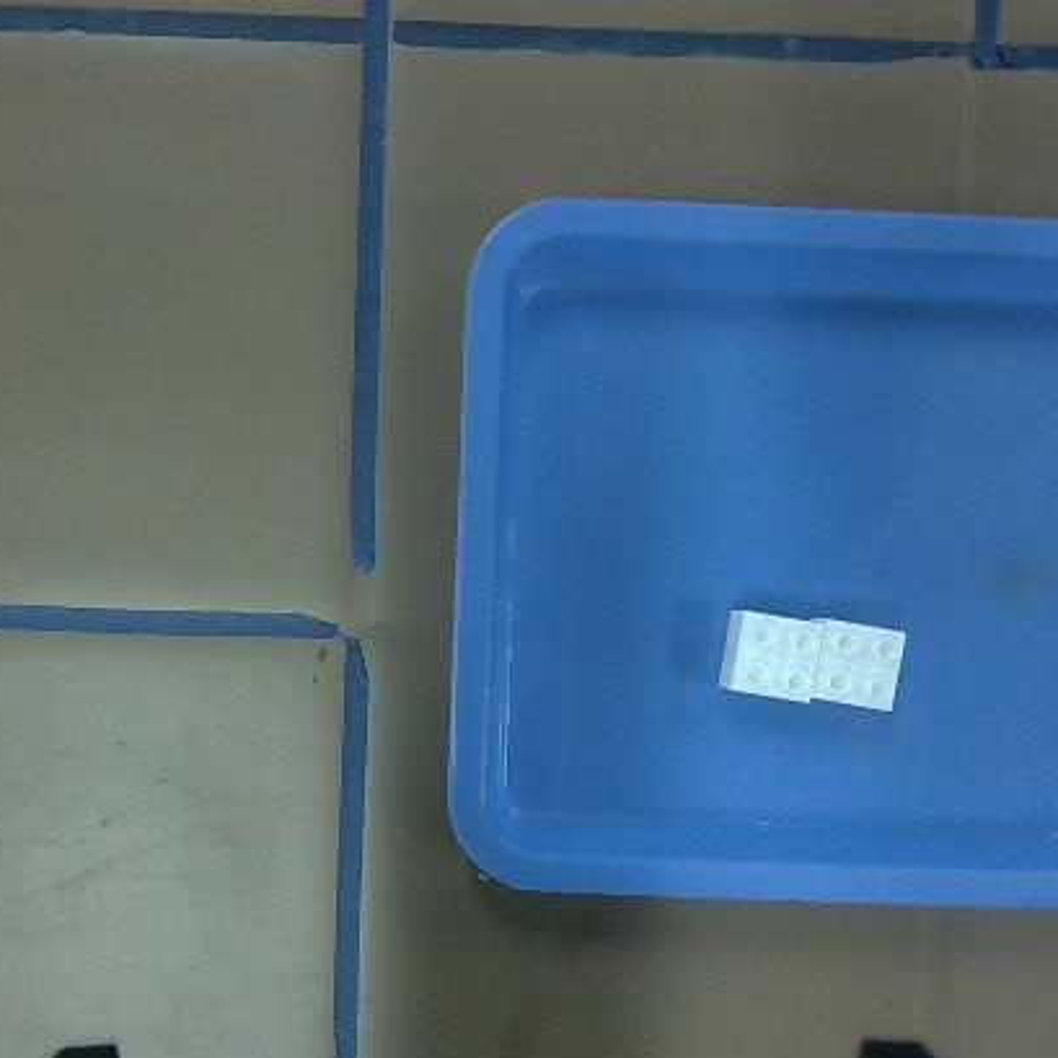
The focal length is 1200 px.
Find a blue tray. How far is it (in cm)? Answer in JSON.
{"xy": [922, 425], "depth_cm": 49.1}
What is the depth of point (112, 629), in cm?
49.3
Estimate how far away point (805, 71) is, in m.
0.487
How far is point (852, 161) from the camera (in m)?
0.488
